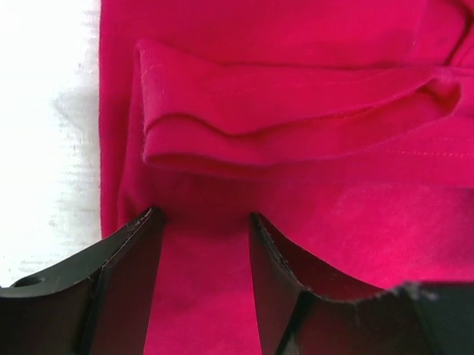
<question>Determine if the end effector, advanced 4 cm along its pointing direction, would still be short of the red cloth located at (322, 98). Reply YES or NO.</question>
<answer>NO</answer>
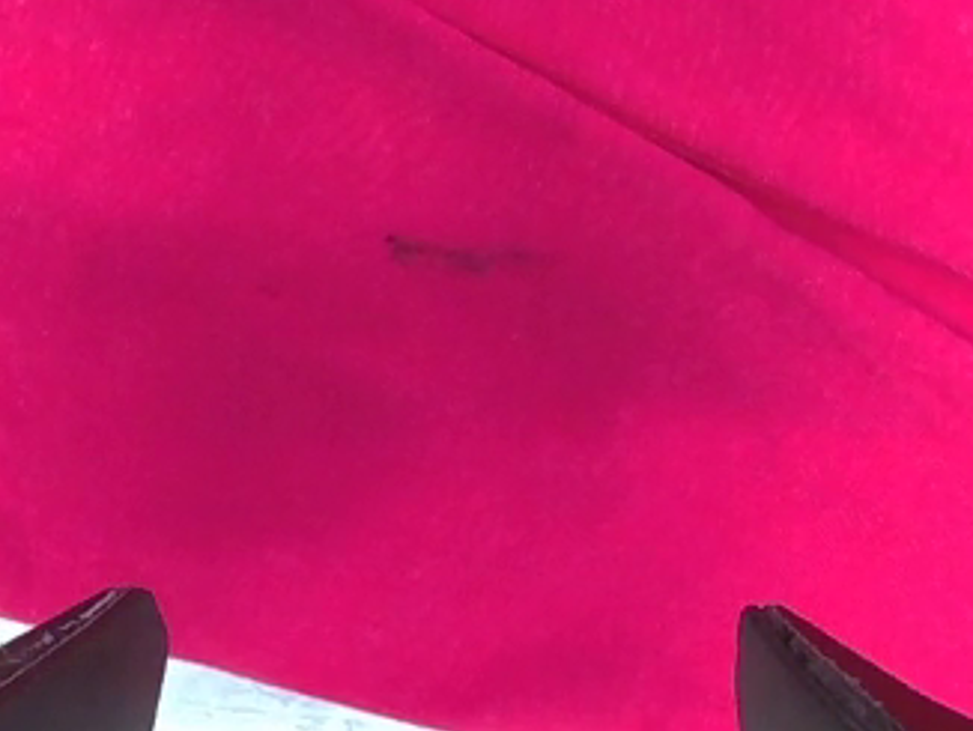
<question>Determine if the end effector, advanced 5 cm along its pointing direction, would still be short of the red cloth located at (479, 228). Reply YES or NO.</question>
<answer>YES</answer>
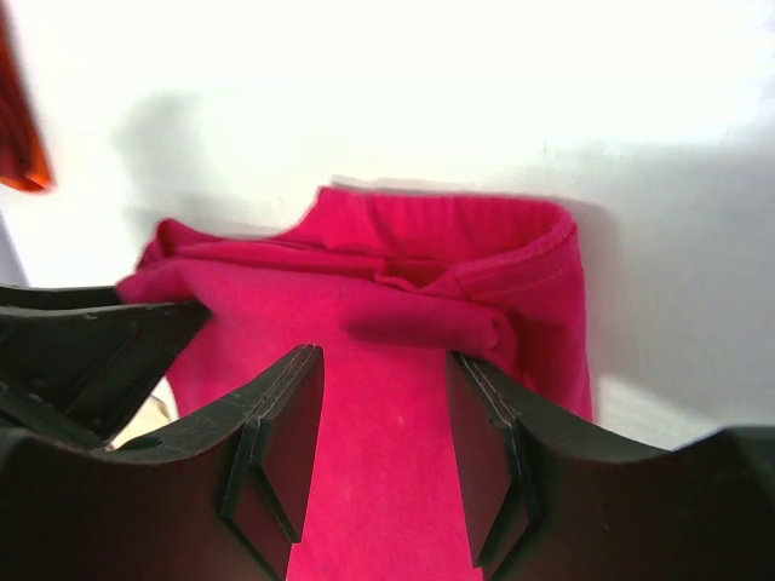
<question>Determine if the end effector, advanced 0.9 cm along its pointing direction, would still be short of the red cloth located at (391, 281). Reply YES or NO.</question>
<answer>YES</answer>
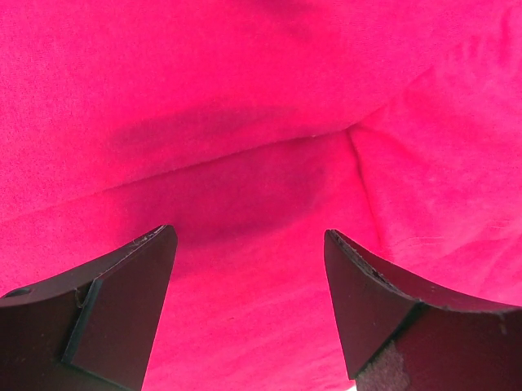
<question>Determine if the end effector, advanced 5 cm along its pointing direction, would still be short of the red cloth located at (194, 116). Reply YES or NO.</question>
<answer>NO</answer>
